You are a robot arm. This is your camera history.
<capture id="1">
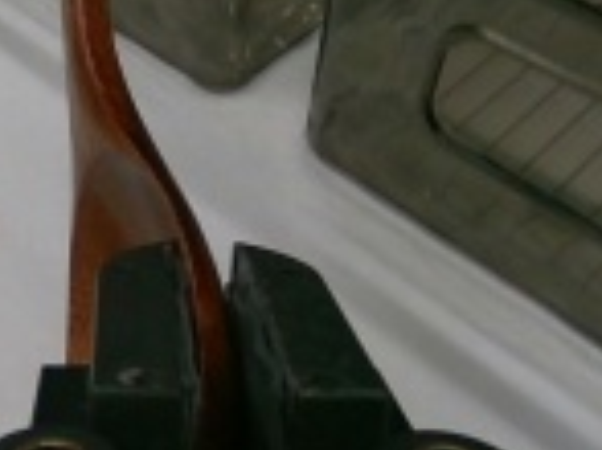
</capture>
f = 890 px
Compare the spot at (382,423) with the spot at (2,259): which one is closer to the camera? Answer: The spot at (382,423)
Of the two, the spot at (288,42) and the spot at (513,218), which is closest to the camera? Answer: The spot at (513,218)
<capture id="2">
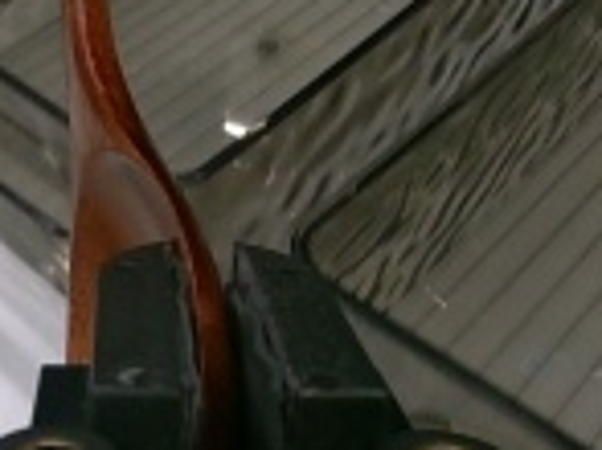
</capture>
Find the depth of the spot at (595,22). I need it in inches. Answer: 10.4 inches
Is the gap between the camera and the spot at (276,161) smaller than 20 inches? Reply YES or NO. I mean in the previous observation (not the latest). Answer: YES
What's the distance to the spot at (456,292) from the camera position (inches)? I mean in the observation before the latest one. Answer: 8.8 inches
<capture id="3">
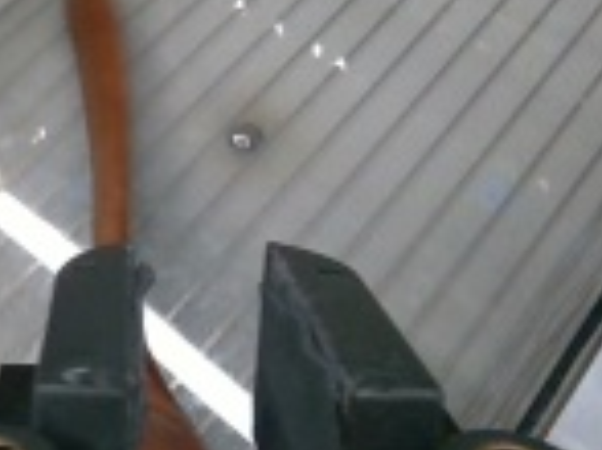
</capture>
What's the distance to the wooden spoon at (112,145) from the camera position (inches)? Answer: 8.1 inches
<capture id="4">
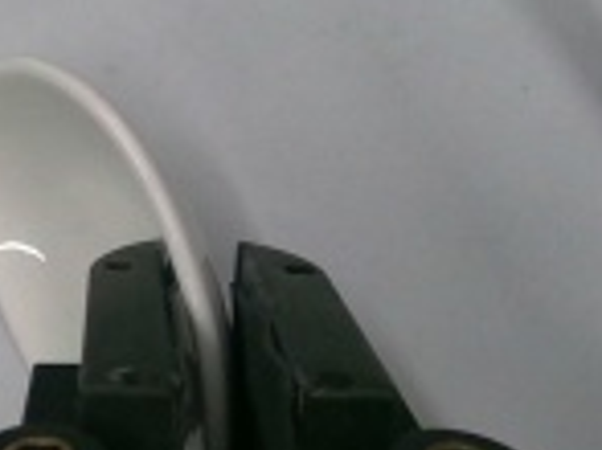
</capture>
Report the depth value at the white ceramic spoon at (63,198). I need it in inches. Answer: 4.2 inches
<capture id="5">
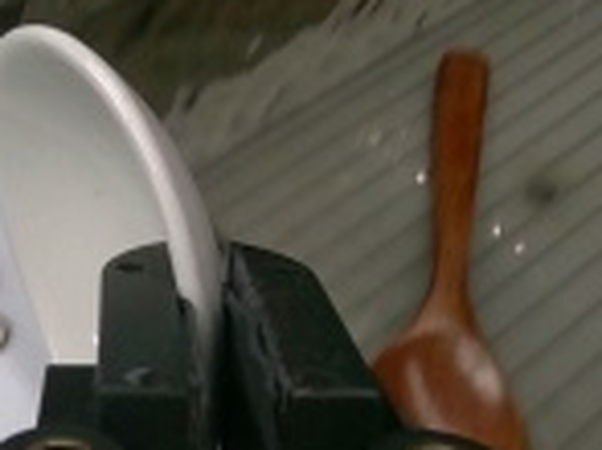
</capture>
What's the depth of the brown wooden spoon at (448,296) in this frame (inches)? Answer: 9.8 inches
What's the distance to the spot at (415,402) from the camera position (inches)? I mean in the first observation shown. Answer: 8.0 inches
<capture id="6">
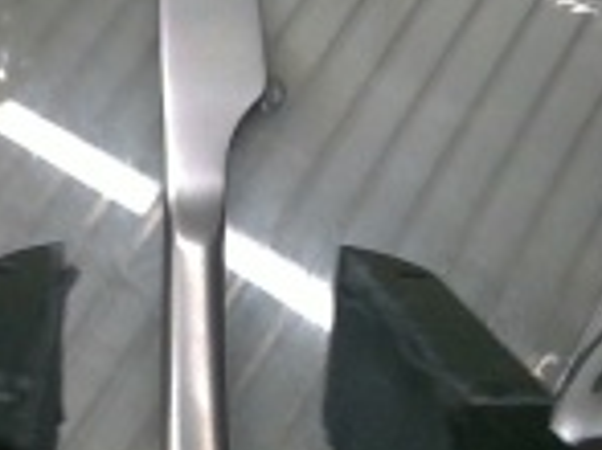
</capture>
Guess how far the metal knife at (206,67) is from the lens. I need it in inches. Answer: 7.2 inches
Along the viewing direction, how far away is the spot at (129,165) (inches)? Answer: 6.8 inches
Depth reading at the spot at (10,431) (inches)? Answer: 2.7 inches
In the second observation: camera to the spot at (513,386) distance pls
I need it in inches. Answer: 9.7 inches
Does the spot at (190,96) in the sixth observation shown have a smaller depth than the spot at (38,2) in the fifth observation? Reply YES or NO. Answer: YES
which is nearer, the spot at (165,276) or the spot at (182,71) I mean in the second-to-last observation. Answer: The spot at (165,276)
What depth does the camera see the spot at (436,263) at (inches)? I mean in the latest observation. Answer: 7.0 inches
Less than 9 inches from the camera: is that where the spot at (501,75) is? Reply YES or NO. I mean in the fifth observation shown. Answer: NO
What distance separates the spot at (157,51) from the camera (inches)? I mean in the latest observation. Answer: 7.2 inches
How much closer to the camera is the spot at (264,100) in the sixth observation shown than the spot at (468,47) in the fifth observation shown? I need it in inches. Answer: 5.9 inches
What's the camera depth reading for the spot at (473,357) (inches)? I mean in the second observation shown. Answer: 9.9 inches
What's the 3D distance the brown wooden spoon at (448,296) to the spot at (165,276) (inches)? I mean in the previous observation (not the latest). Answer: 6.4 inches
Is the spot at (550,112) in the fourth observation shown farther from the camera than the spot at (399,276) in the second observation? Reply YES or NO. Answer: NO
